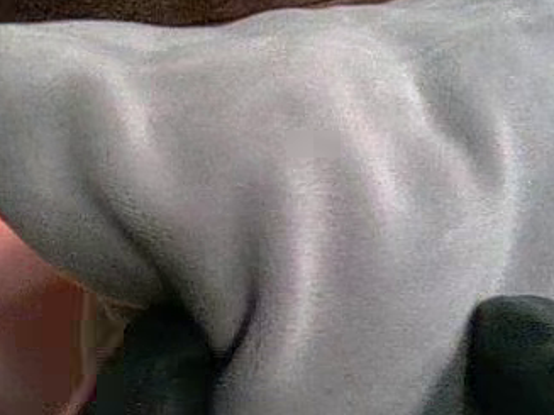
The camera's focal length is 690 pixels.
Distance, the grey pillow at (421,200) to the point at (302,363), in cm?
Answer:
2.7
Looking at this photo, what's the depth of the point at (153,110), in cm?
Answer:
8.6
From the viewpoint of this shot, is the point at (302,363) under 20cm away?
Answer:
Yes.
